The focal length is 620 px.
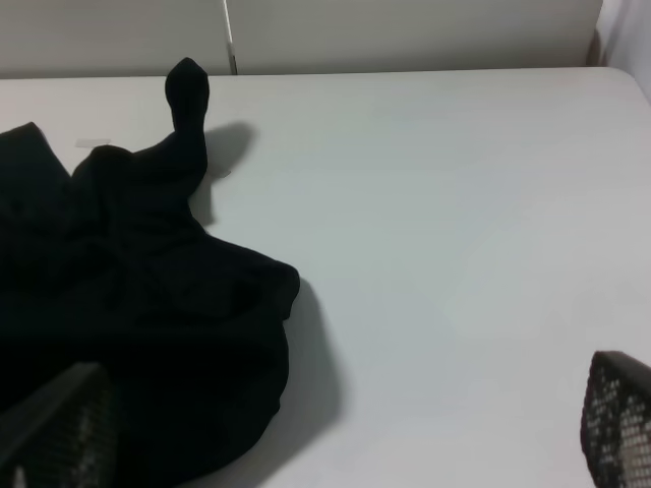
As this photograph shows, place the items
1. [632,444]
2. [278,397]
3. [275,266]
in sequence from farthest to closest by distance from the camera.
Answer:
1. [275,266]
2. [278,397]
3. [632,444]

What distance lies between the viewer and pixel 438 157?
1.937 feet

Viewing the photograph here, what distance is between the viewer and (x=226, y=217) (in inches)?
21.29

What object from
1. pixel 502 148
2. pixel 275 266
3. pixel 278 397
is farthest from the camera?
pixel 502 148

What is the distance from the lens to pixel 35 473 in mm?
99

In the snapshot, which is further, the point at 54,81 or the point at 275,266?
the point at 54,81

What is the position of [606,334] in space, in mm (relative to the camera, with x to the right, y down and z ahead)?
(200, 65, 448)

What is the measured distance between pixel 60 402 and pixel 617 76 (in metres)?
0.705

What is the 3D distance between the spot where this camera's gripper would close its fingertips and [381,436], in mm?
296

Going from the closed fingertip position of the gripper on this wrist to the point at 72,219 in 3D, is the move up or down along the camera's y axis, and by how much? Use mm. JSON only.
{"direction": "up", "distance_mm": 51}

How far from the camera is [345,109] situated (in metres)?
0.648

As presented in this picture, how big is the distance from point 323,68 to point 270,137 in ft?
0.449

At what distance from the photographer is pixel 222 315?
1.340ft

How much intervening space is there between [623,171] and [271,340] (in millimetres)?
381

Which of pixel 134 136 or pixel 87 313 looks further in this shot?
pixel 134 136

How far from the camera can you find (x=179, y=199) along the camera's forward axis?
530 mm

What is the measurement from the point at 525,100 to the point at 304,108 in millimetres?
231

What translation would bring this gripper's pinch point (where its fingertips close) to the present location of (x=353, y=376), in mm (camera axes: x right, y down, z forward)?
(15, 62, 310)

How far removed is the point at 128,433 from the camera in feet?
1.180

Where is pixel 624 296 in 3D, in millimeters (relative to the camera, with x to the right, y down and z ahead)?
(223, 39, 472)

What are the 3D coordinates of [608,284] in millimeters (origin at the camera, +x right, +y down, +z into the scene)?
(216, 30, 480)

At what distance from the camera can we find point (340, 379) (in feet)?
1.406

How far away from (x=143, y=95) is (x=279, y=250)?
27.8 cm

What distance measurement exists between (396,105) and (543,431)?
1.218 feet

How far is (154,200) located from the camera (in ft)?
1.712

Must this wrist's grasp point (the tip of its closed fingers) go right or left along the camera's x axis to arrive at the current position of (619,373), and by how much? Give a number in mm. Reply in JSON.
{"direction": "right", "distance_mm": 50}
